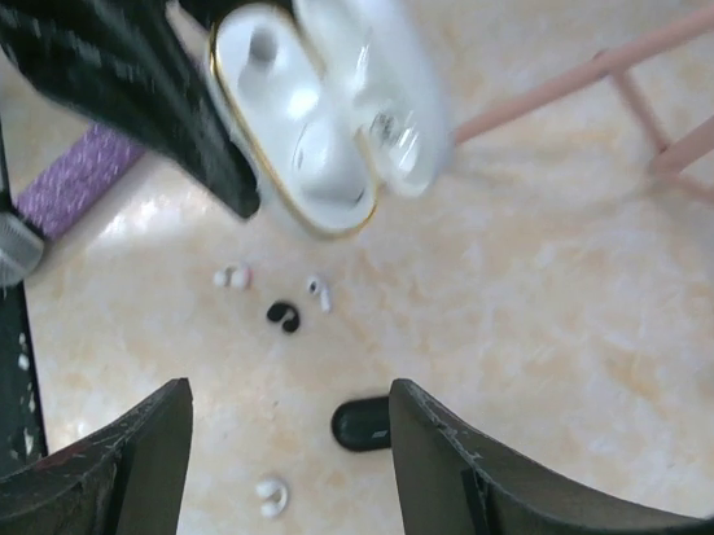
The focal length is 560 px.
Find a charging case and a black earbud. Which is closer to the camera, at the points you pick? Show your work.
Charging case: at (327, 90), depth ≈ 11.9 cm
Black earbud: at (284, 316), depth ≈ 44.0 cm
Compare the depths: 11.9 < 44.0
Closer to the camera: charging case
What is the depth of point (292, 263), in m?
0.450
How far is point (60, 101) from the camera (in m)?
0.152
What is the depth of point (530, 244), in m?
0.451
